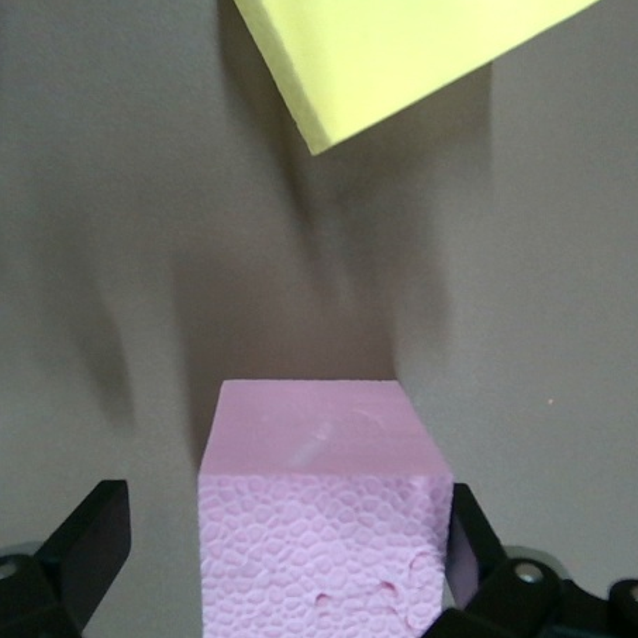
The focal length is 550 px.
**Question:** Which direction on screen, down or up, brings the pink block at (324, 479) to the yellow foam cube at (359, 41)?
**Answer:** Up

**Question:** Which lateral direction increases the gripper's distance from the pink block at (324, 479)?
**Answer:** Left

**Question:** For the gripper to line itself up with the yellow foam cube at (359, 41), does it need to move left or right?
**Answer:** Right

